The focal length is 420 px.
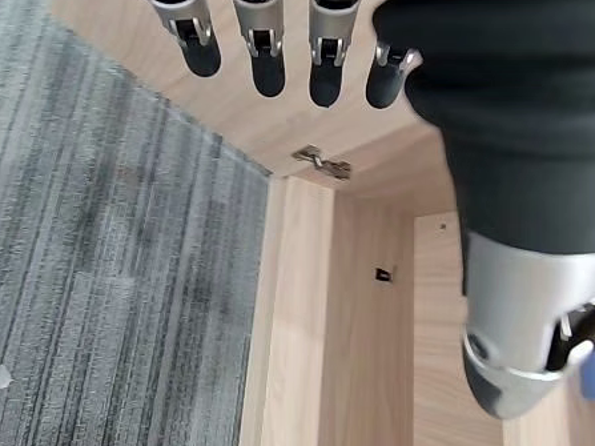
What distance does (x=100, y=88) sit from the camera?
2.018 feet

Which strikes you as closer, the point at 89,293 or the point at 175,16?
the point at 175,16

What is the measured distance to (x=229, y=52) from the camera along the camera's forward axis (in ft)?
1.63

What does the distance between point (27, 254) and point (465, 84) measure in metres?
0.60

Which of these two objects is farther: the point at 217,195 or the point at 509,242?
the point at 217,195

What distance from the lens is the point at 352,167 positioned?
2.087 ft

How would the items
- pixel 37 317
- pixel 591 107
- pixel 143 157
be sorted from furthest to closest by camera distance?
pixel 143 157 → pixel 37 317 → pixel 591 107

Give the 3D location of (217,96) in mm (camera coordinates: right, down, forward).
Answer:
(-112, -179, 580)

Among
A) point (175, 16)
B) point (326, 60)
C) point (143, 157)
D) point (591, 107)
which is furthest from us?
point (143, 157)

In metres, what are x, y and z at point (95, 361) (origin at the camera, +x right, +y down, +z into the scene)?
(-0.272, 0.186, 0.567)

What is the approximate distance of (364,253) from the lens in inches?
31.04

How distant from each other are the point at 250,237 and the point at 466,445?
1.618 feet

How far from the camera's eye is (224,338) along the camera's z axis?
68.1cm

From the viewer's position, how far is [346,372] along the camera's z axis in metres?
0.72

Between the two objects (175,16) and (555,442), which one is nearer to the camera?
(175,16)

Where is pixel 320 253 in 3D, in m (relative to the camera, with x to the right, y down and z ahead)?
(0.040, 0.053, 0.726)

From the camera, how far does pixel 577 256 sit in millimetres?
69

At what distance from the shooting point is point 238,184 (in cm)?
73.3

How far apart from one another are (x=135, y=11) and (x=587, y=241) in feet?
1.80

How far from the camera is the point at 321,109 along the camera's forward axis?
1.749 ft

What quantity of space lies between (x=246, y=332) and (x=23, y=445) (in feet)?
1.06

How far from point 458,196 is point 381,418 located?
77.3cm

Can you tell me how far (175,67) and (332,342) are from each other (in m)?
0.50
